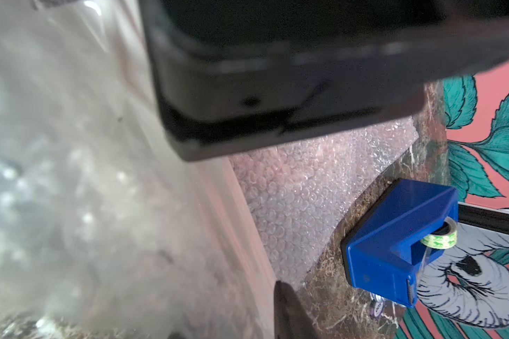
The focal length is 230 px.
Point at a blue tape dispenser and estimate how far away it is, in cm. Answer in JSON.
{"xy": [399, 237], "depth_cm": 24.6}
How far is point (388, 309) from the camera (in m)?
0.377
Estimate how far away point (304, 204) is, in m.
0.214
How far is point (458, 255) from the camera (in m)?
0.497
